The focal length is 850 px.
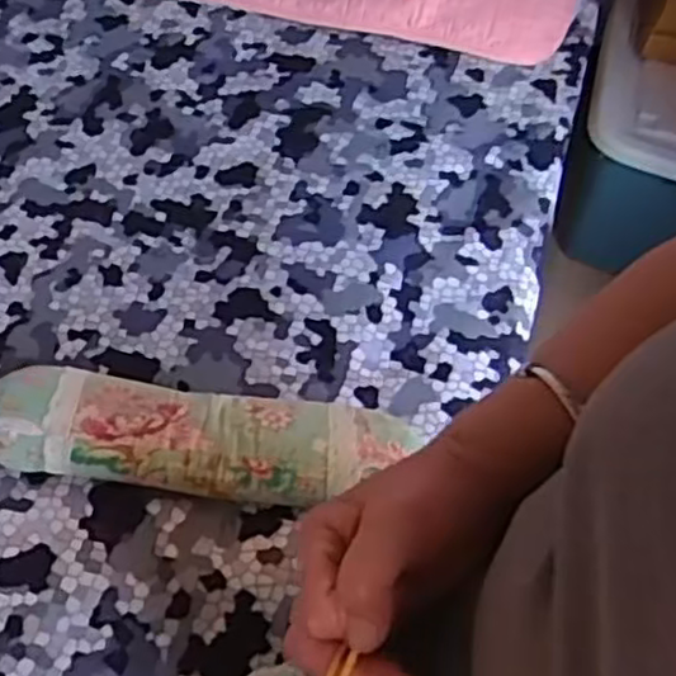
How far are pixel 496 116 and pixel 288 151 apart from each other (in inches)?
10.72

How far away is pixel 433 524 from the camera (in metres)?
0.357

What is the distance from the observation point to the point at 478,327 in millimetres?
913

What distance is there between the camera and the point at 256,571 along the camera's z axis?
2.412ft

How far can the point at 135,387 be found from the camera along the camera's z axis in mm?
753

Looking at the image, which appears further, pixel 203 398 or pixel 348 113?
pixel 348 113

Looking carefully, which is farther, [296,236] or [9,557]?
[296,236]

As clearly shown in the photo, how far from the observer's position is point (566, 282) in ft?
5.849

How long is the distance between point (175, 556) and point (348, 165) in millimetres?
494

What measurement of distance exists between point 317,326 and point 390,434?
0.508ft

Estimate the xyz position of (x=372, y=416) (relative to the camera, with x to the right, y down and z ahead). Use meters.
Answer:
(0.026, 0.066, 0.773)

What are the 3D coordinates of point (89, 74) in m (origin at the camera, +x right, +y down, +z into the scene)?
(-0.328, -0.350, 1.062)

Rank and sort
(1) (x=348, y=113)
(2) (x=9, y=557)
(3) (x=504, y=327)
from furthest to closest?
(1) (x=348, y=113)
(3) (x=504, y=327)
(2) (x=9, y=557)

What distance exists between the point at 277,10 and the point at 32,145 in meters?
0.405

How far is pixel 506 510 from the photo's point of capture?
390 millimetres

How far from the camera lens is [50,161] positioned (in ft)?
3.161

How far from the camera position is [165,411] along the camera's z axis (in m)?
0.731

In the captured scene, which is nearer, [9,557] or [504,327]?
[9,557]

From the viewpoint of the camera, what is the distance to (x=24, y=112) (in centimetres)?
101.4

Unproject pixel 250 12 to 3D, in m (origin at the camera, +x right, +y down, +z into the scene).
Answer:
(-0.122, -0.459, 1.151)

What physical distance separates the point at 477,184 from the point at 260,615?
0.550m

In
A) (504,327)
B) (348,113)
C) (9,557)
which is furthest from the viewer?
(348,113)

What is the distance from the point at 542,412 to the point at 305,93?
0.774 metres
